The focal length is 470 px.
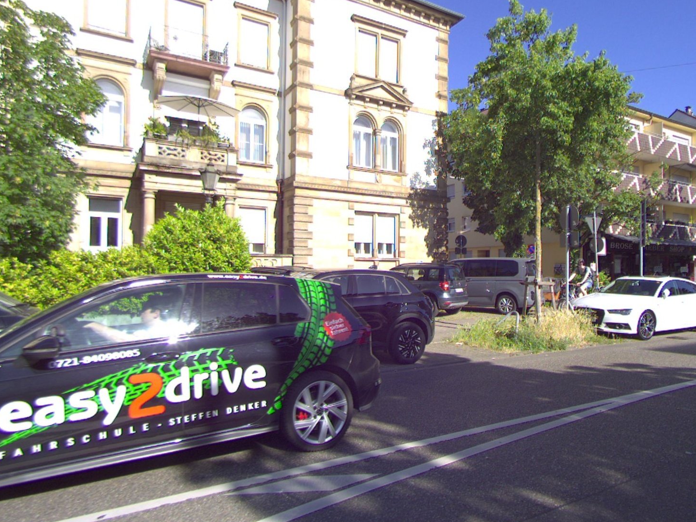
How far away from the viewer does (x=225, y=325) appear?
12.9 ft

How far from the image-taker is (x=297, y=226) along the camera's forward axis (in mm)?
18539

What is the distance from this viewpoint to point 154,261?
34.7ft

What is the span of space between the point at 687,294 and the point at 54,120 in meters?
15.9

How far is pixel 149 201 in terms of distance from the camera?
15983mm

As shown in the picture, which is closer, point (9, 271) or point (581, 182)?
point (9, 271)

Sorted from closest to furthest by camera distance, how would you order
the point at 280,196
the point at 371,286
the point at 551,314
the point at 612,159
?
the point at 371,286
the point at 551,314
the point at 280,196
the point at 612,159

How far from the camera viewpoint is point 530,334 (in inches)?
366

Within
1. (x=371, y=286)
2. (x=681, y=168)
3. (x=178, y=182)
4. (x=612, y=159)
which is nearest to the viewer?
(x=371, y=286)

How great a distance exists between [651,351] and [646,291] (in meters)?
3.27

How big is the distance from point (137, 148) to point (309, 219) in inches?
261

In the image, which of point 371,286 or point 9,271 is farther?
point 9,271

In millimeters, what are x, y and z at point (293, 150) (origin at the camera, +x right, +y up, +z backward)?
(-2130, 4136, -18511)

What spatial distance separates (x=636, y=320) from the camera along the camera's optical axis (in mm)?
10524

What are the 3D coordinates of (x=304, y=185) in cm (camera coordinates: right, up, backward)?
(-169, 287, -1866)

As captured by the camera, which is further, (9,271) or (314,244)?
(314,244)

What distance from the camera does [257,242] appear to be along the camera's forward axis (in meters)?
20.1

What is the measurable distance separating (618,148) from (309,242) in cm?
1164

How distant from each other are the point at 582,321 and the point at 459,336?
2.91 meters

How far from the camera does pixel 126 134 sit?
17154 millimetres

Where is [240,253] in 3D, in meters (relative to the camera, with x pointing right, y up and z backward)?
(-2.59, 0.18, -11.54)

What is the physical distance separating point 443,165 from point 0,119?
654 inches

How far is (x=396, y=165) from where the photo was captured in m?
20.9
